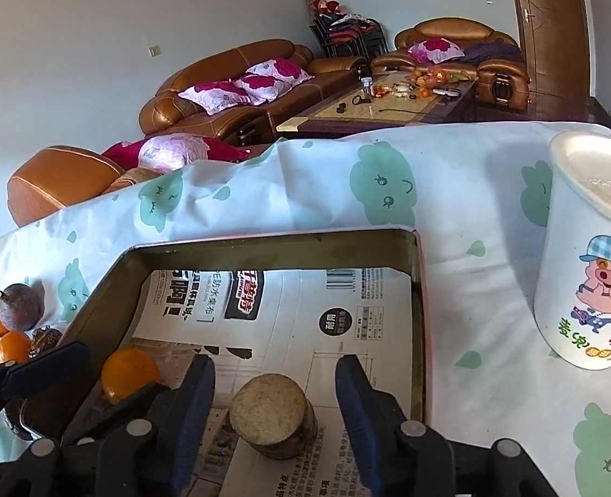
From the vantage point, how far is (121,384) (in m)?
0.145

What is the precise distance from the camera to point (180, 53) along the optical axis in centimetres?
248.5

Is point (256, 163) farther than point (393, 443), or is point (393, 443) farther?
point (256, 163)

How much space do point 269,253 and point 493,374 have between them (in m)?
0.148

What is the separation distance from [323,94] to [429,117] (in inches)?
59.48

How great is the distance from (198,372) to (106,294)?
0.143 meters

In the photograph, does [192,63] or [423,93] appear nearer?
[423,93]

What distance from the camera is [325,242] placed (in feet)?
0.632

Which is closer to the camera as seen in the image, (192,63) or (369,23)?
(192,63)

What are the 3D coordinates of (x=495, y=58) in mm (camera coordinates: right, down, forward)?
(1813, -1808, 2407)

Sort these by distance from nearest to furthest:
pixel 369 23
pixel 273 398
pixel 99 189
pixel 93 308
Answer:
pixel 273 398 < pixel 93 308 < pixel 99 189 < pixel 369 23

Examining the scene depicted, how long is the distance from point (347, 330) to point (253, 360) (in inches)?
2.18

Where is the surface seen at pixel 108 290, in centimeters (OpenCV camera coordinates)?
(-13.6, 2.7, 20.1)

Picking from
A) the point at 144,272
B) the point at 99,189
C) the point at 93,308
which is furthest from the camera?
the point at 99,189

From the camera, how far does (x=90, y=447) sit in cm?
6.2

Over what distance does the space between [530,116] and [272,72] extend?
2397mm

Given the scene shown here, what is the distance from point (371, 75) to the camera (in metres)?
3.230

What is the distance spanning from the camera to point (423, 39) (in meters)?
2.973

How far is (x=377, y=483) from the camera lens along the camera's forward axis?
6.0 centimetres

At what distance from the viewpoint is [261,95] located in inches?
92.90

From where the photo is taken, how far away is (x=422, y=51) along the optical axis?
278.9 cm

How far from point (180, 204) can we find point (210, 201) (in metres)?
0.028

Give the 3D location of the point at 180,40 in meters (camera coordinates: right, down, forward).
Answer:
(-1.057, -1.898, 2.438)
